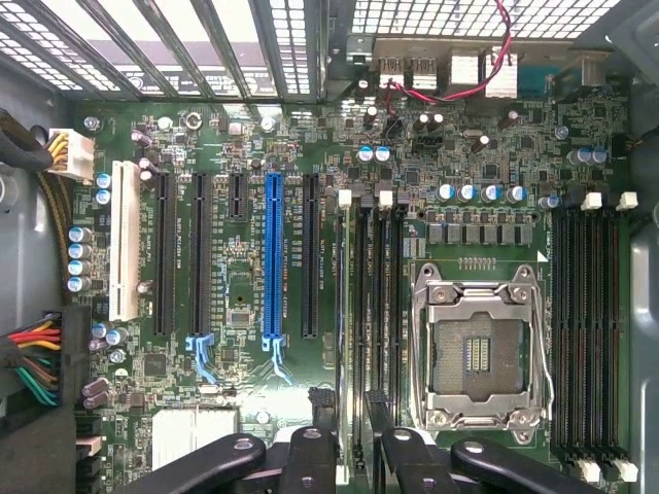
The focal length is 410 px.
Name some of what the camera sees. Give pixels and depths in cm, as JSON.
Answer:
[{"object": "CPU socket", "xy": [479, 355], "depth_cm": 23.3}, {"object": "motherboard", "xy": [248, 135], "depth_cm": 23.4}]

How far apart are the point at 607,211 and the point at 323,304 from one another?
0.167 metres

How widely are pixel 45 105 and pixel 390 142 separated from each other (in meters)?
0.192

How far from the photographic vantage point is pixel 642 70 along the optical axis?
0.635 ft

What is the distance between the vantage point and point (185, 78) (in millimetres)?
207

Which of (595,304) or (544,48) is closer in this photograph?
(544,48)

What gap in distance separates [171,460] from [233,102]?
20.3 centimetres

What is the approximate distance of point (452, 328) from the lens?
0.231 meters

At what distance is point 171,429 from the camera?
220 millimetres

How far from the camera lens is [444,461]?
0.326 ft

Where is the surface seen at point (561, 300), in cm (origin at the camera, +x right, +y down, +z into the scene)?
(13.5, 2.8, 23.3)

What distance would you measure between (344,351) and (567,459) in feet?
0.450

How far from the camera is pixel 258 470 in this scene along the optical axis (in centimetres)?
9.5

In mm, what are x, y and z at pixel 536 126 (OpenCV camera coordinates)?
(123, -74, 238)

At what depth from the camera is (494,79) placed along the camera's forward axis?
0.207 m

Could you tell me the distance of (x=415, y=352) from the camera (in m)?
0.230
